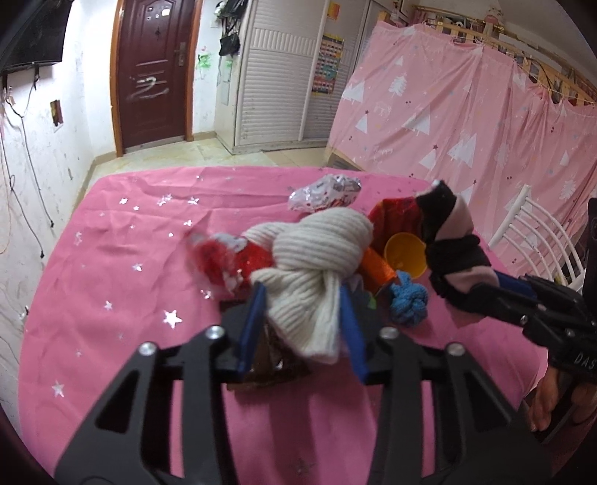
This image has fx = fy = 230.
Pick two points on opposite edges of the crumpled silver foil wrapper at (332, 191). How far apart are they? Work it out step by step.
Actual span ≈ 7.5 cm
Edges: (288, 199), (361, 186)
Apparent span = √((361 - 288)² + (199 - 186)²) = 74 px
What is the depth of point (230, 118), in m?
1.867
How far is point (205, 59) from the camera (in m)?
1.676
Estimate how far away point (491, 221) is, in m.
1.035
